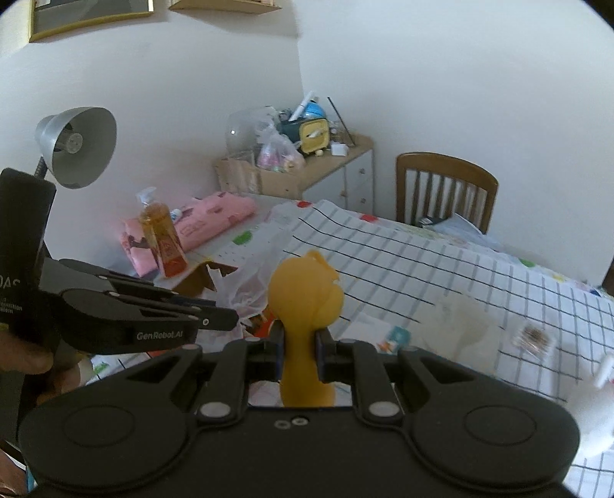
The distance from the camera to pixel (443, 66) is 82 centimetres.
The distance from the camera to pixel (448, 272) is 48 centimetres.
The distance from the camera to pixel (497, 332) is 32 centimetres.
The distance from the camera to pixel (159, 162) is 76 centimetres.
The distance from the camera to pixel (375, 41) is 90 centimetres.
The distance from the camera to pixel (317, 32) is 99 centimetres.
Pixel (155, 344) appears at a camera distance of 14 centimetres.
